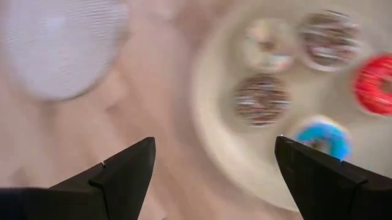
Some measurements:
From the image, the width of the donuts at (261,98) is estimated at 1.8in.
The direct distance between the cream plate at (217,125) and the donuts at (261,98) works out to 2.0in.
